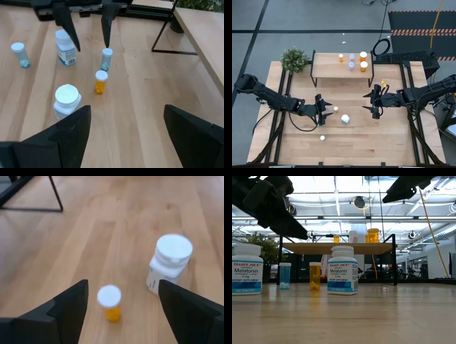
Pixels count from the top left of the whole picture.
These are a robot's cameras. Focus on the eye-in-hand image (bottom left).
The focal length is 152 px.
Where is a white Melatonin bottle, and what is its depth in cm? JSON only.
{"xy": [169, 263], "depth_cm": 17.1}
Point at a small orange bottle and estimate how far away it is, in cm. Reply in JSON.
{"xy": [110, 302], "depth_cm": 16.6}
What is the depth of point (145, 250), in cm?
28.1
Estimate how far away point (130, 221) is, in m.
0.34
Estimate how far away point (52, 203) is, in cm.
42.1
